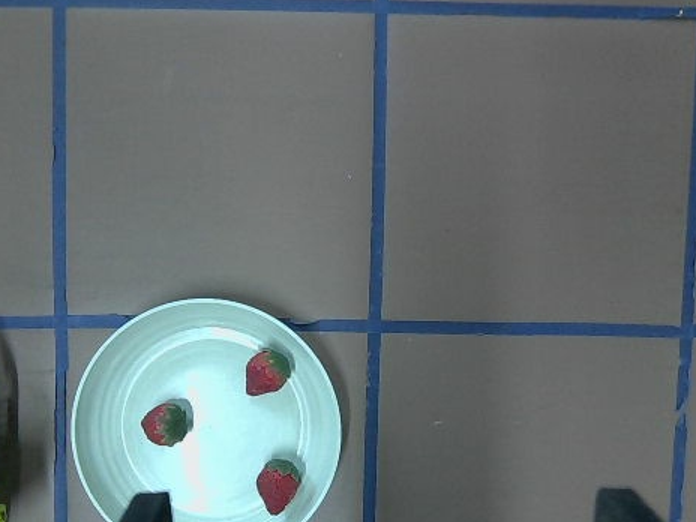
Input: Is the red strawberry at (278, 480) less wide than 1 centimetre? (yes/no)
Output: No.
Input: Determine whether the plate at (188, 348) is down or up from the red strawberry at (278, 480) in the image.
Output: Up.
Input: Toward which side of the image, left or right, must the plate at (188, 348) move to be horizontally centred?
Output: Right.
